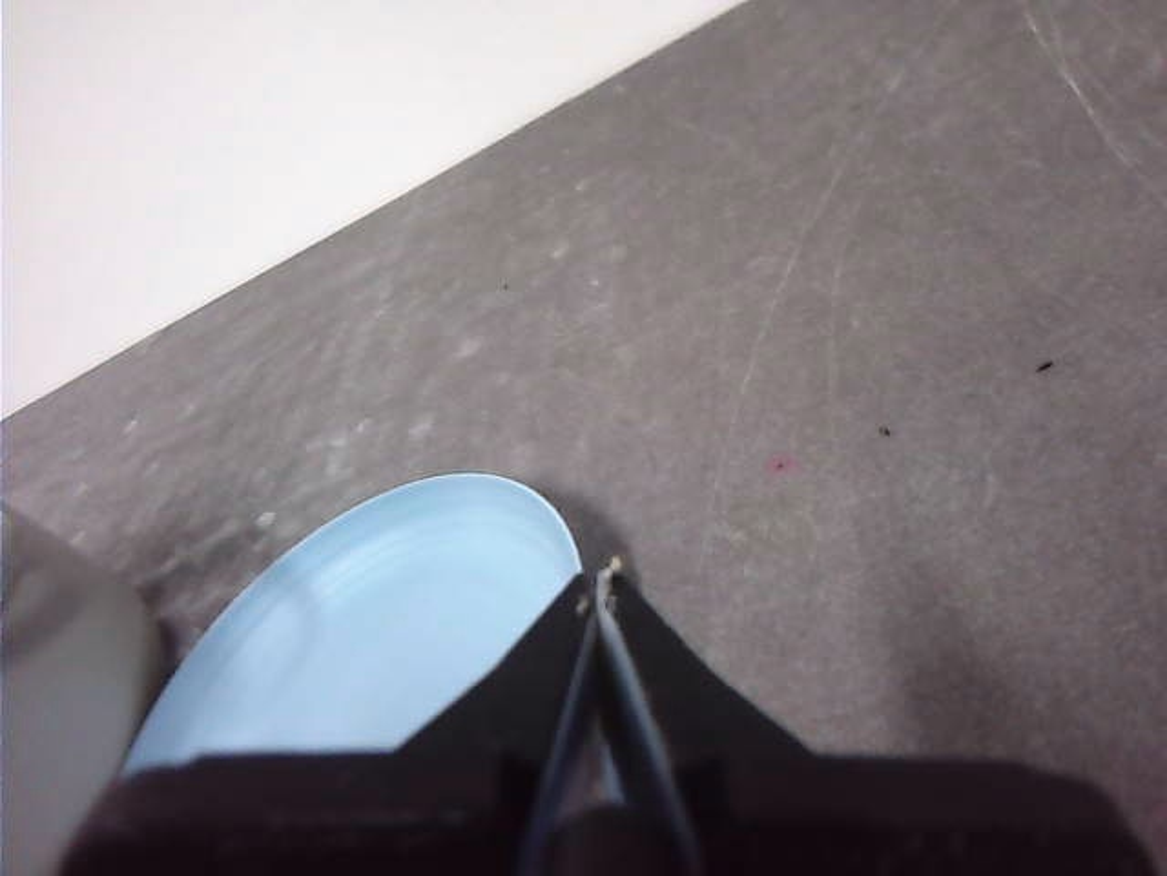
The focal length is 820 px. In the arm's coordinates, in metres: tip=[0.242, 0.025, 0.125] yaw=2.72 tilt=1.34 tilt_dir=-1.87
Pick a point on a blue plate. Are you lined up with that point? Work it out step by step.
Blue plate: pixel (398, 603)
Spot straight below the gripper: below the image
Error right in the image ≈ -0.142 m
Error up in the image ≈ 0.139 m
Image right, in the arm's axes = (cos(yaw), sin(yaw)) = (cos(2.72), sin(2.72)) = (-0.912, 0.409)
Image up, in the arm's axes = (-sin(yaw), cos(yaw)) = (-0.409, -0.912)
Move = error right × image right + error up × image up = -0.142 × (-0.912, 0.409) + 0.139 × (-0.409, -0.912) = (0.073, -0.185) m
New position = tip + move = (0.242, 0.025) + (0.073, -0.185) = (0.315, -0.160) m
Length of the move = √(0.073² + (-0.185)²) = 0.199 m
Lined up (within 0.02 m)? 0.199 ≥ 0.02, so no
